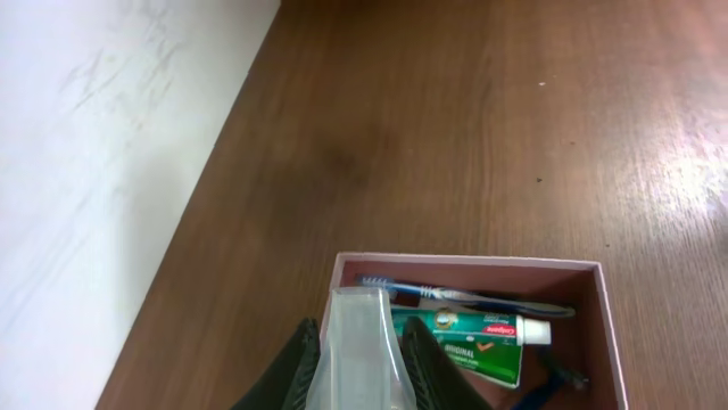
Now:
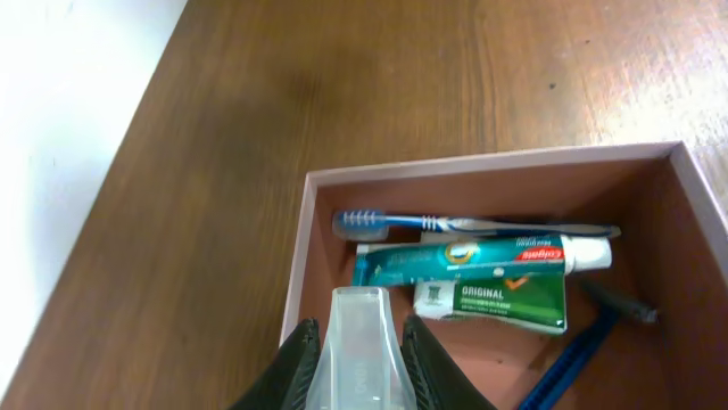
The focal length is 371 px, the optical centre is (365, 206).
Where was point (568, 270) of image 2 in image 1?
[519, 343]
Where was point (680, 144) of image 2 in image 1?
[597, 265]
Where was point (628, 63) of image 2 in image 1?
[603, 166]
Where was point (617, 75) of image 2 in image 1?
[593, 176]
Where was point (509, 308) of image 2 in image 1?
[477, 364]
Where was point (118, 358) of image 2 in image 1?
[187, 368]
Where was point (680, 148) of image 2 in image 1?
[597, 268]
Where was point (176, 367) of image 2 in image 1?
[230, 381]
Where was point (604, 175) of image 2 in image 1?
[551, 276]
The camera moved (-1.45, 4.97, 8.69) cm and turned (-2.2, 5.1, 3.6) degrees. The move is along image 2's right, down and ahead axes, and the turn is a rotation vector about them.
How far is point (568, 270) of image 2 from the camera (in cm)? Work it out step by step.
Same point in image 1: (519, 343)
Lens distortion: small
Corrected for the turn = (519, 343) rotated by (2.2, -5.1, -3.6) degrees = (487, 314)
Shift in x = 487 − 568 = -81 px
Pixels from centre = 487 − 365 = 122 px
Depth = (focal length × move right − pixels from centre × move ahead) ÷ shift = (371 × (-1.45) − 122 × 8.69) ÷ (-81) = (-537.95 − 1060.18) ÷ (-81) = -1598.13 ÷ (-81) = 19.7 cm
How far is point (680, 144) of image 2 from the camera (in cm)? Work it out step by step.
Same point in image 1: (597, 265)
Lens distortion: small
Corrected for the turn = (597, 265) rotated by (2.2, -5.1, -3.6) degrees = (555, 235)
Shift in x = 555 − 680 = -125 px
Pixels from centre = 555 − 365 = 190 px
Depth = (focal length × move right − pixels from centre × move ahead) ÷ shift = (371 × (-1.45) − 190 × 8.69) ÷ (-125) = (-537.95 − 1651.1) ÷ (-125) = -2189.05 ÷ (-125) = 17.5 cm
